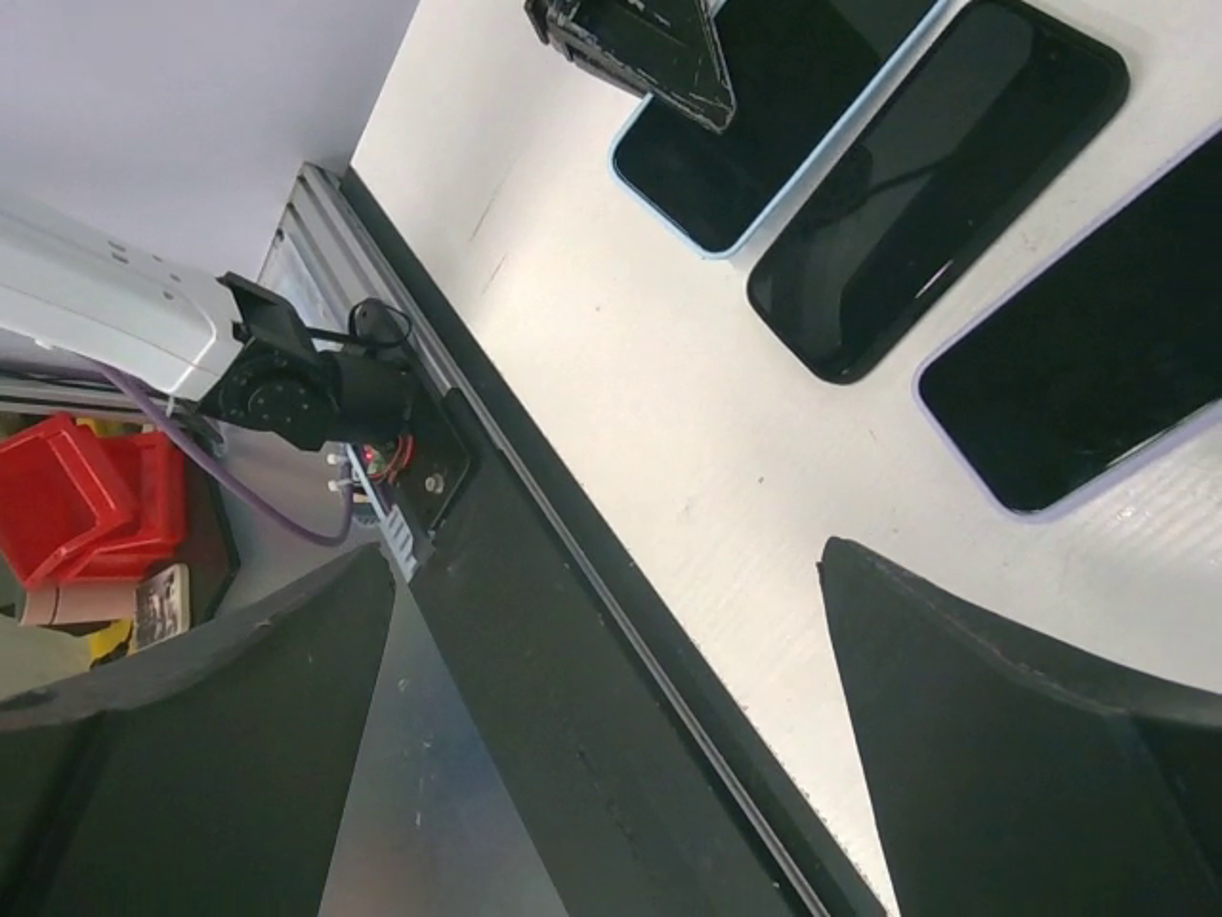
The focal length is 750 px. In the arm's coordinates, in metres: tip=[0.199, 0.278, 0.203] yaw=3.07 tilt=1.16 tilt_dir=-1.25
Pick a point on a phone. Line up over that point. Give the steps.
Phone: pixel (1012, 90)
Going straight down, the gripper lands at: (936, 556)
Error right in the picture ≈ 0.043 m
Error up in the picture ≈ 0.171 m
Picture right, in the arm's axes = (cos(yaw), sin(yaw)) = (cos(3.07), sin(3.07)) = (-0.997, 0.072)
Picture up, in the arm's axes = (-sin(yaw), cos(yaw)) = (-0.072, -0.997)
Move = error right · picture right + error up · picture up = 0.043 · (-0.997, 0.072) + 0.171 · (-0.072, -0.997) = (-0.055, -0.167) m
Goal = tip + move = (0.199, 0.278) + (-0.055, -0.167) = (0.144, 0.111) m
Distance to move = √((-0.055)² + (-0.167)²) = 0.176 m
Lined up before the move (within 0.02 m)? 0.176 ≥ 0.02, so no
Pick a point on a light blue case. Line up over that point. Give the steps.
Light blue case: pixel (923, 29)
Going straight down, the gripper lands at: (936, 556)
Error right in the picture ≈ 0.011 m
Error up in the picture ≈ 0.216 m
Picture right, in the arm's axes = (cos(yaw), sin(yaw)) = (cos(3.07), sin(3.07)) = (-0.997, 0.072)
Picture up, in the arm's axes = (-sin(yaw), cos(yaw)) = (-0.072, -0.997)
Move = error right · picture right + error up · picture up = 0.011 · (-0.997, 0.072) + 0.216 · (-0.072, -0.997) = (-0.027, -0.215) m
Goal = tip + move = (0.199, 0.278) + (-0.027, -0.215) = (0.172, 0.063) m
Distance to move = √((-0.027)² + (-0.215)²) = 0.217 m
Lined up before the move (within 0.02 m)? 0.217 ≥ 0.02, so no
